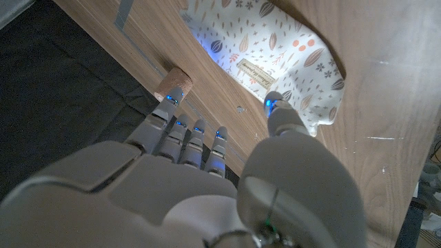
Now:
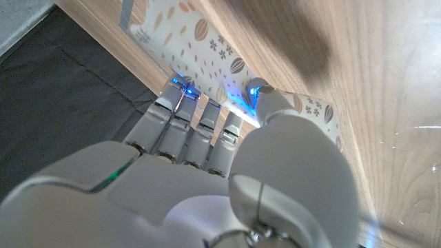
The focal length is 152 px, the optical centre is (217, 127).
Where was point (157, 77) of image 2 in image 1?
[150, 75]
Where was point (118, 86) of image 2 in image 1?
[109, 80]
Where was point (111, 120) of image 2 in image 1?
[101, 114]
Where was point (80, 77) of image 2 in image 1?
[69, 69]
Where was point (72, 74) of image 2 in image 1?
[60, 66]
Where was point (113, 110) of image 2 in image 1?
[103, 104]
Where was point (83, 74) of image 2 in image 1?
[72, 67]
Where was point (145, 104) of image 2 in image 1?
[136, 99]
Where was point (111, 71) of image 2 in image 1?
[102, 65]
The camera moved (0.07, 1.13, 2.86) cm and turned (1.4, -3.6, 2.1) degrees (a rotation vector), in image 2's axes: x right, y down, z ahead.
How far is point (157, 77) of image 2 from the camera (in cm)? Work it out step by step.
Same point in image 1: (150, 75)
Lens distortion: small
Without the rotation = (150, 75) rotated by (-1.4, 3.6, -2.1) degrees = (160, 83)
Parallax in y = 83 - 77 = 6 px, too small to triangulate
Depth ≈ 53.1 cm
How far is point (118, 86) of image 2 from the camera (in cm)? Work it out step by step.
Same point in image 1: (109, 80)
Lens distortion: small
Without the rotation = (109, 80) rotated by (-1.4, 3.6, -2.1) degrees = (122, 89)
Parallax in x = 122 - 118 = 4 px, too small to triangulate
Depth ≈ 64.9 cm
